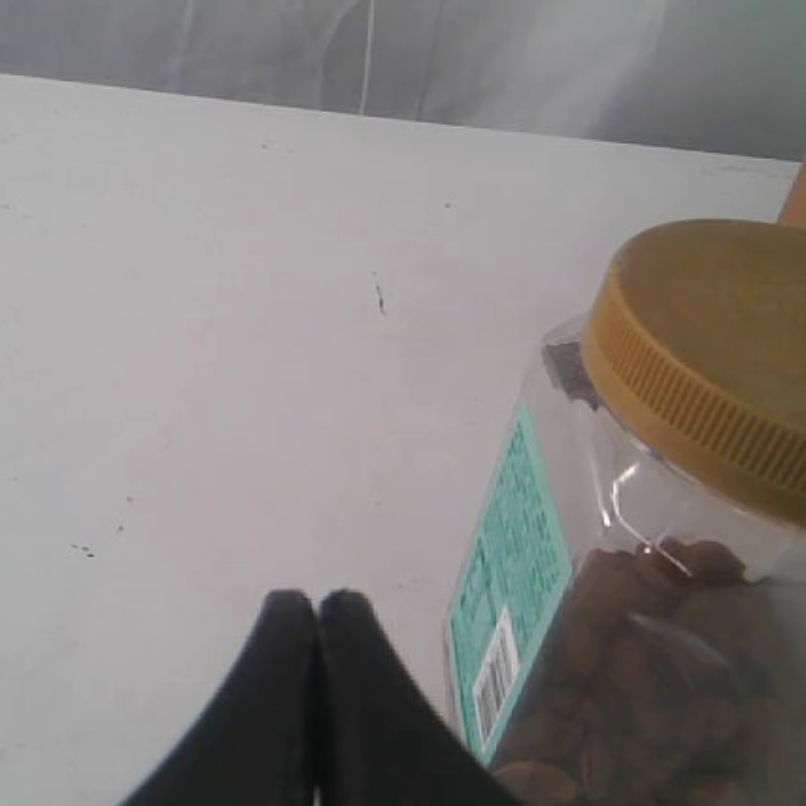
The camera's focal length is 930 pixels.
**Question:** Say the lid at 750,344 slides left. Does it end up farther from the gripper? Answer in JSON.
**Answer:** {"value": false}

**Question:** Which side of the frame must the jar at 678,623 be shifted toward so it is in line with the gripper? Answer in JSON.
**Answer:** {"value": "left"}

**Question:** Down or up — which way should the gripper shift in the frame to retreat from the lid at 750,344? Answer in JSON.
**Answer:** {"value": "down"}

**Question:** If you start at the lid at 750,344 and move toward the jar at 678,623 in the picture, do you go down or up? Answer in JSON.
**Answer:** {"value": "down"}

